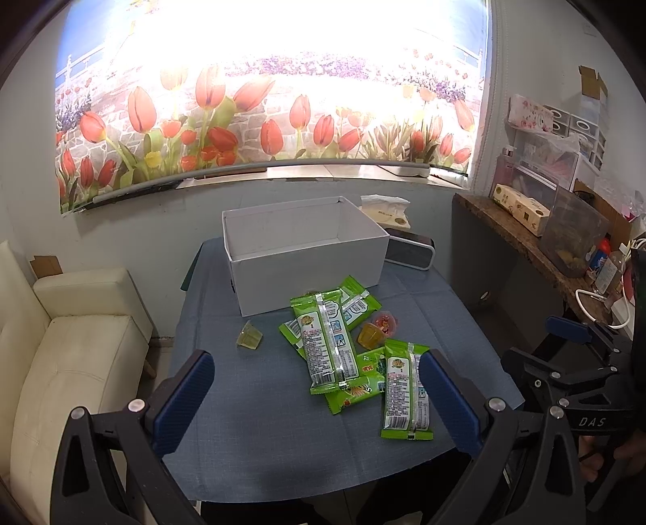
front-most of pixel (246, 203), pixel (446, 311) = pixel (446, 311)
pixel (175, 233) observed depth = 69.2 centimeters
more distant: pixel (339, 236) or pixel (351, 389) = pixel (339, 236)
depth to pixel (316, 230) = 61.1 centimeters
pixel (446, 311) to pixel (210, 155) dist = 68.0 centimeters
